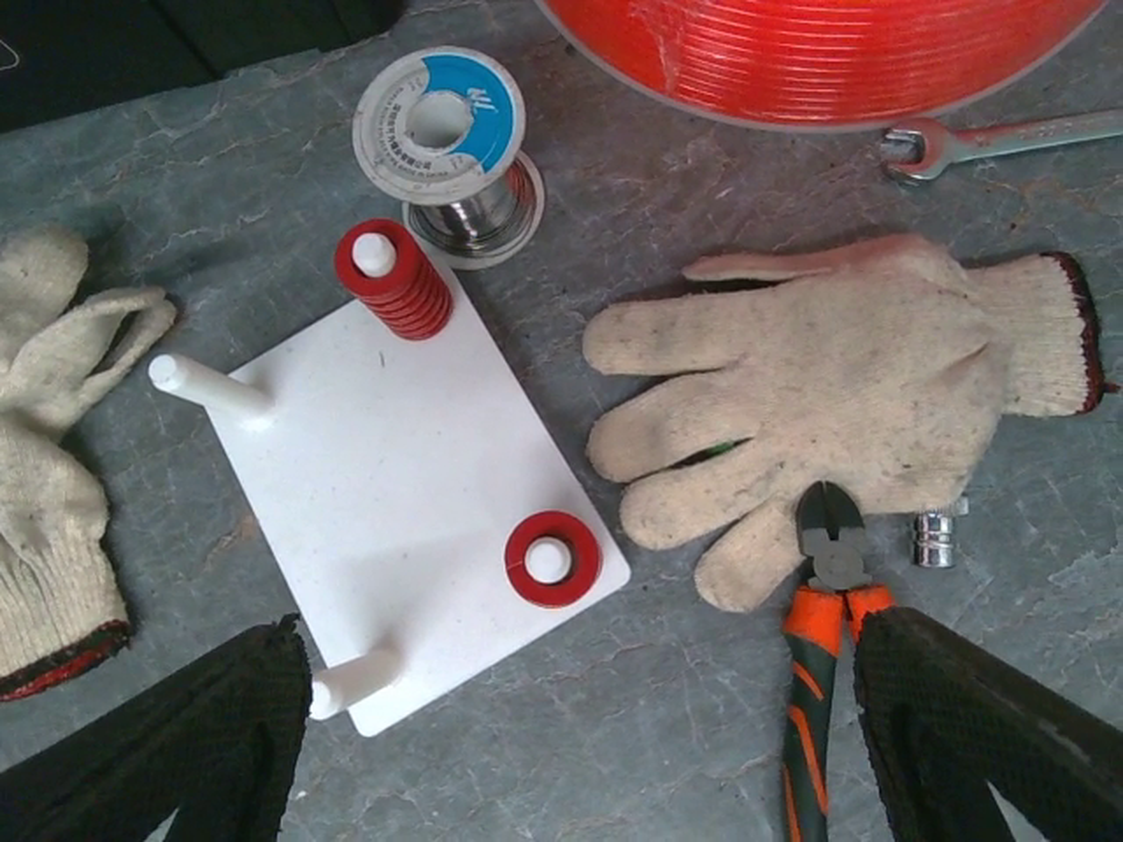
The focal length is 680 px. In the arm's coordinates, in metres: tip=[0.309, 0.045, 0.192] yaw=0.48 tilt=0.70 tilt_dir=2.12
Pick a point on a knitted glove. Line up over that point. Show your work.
Knitted glove: pixel (867, 376)
Spot straight below the gripper: (595, 604)
Gap right in the picture ≈ 0.099 m
Gap up in the picture ≈ 0.080 m
Picture right, in the arm's axes = (cos(yaw), sin(yaw)) = (cos(0.48), sin(0.48)) = (0.887, 0.462)
Picture up, in the arm's axes = (-sin(yaw), cos(yaw)) = (-0.462, 0.887)
Move = gap right * picture right + gap up * picture up = 0.099 * (0.887, 0.462) + 0.080 * (-0.462, 0.887) = (0.051, 0.117) m
New position = tip + move = (0.309, 0.045) + (0.051, 0.117) = (0.360, 0.162) m
Distance to move = sqrt(0.051^2 + 0.117^2) = 0.128 m
Already lined up (within 0.02 m)? 0.128 >= 0.02, so no
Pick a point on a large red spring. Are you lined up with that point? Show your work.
Large red spring: pixel (404, 290)
Spot straight below the gripper: (595, 604)
Gap right in the picture ≈ -0.064 m
Gap up in the picture ≈ 0.107 m
Picture right, in the arm's axes = (cos(yaw), sin(yaw)) = (cos(0.48), sin(0.48)) = (0.887, 0.462)
Picture up, in the arm's axes = (-sin(yaw), cos(yaw)) = (-0.462, 0.887)
Move = gap right * picture right + gap up * picture up = -0.064 * (0.887, 0.462) + 0.107 * (-0.462, 0.887) = (-0.106, 0.065) m
New position = tip + move = (0.309, 0.045) + (-0.106, 0.065) = (0.203, 0.110) m
Distance to move = sqrt((-0.106)^2 + 0.065^2) = 0.124 m
Lined up (within 0.02 m)? 0.124 >= 0.02, so no
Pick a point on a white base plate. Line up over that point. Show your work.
White base plate: pixel (392, 478)
Spot straight below the gripper: (595, 604)
Gap right in the picture ≈ -0.081 m
Gap up in the picture ≈ 0.049 m
Picture right, in the arm's axes = (cos(yaw), sin(yaw)) = (cos(0.48), sin(0.48)) = (0.887, 0.462)
Picture up, in the arm's axes = (-sin(yaw), cos(yaw)) = (-0.462, 0.887)
Move = gap right * picture right + gap up * picture up = -0.081 * (0.887, 0.462) + 0.049 * (-0.462, 0.887) = (-0.094, 0.006) m
New position = tip + move = (0.309, 0.045) + (-0.094, 0.006) = (0.215, 0.051) m
Distance to move = sqrt((-0.094)^2 + 0.006^2) = 0.094 m
Already lined up (within 0.02 m)? 0.094 >= 0.02, so no
